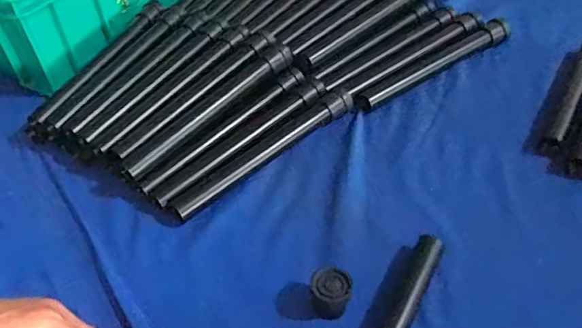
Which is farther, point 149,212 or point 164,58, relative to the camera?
point 164,58

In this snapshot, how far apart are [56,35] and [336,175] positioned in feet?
1.313

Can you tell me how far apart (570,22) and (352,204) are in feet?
1.475

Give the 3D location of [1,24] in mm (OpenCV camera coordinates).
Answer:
(-343, -166, 610)

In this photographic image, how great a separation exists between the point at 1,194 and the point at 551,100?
63.3 cm

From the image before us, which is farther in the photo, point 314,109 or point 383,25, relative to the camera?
point 383,25

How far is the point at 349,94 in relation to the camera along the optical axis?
61.5 cm

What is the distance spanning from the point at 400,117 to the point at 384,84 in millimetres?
52

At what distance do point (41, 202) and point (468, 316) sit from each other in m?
0.445

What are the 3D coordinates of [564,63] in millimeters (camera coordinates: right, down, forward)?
(349, -128, 655)

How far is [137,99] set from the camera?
592 millimetres

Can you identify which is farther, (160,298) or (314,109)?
(314,109)

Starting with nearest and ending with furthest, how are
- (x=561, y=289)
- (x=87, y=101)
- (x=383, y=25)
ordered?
1. (x=561, y=289)
2. (x=87, y=101)
3. (x=383, y=25)

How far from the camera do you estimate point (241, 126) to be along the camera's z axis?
0.590 m

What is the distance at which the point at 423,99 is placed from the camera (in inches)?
24.71

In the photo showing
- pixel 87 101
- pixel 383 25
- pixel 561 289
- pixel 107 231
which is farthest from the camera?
pixel 383 25

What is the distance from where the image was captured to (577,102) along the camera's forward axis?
58.2cm

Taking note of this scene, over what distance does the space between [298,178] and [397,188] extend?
0.348ft

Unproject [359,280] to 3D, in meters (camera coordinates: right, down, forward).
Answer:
(0.061, 0.104, 0.462)

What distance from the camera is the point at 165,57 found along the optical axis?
0.641 metres

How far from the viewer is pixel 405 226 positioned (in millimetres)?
501

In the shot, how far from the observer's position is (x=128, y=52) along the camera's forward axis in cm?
65.5

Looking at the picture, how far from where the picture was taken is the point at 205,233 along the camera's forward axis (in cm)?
50.9
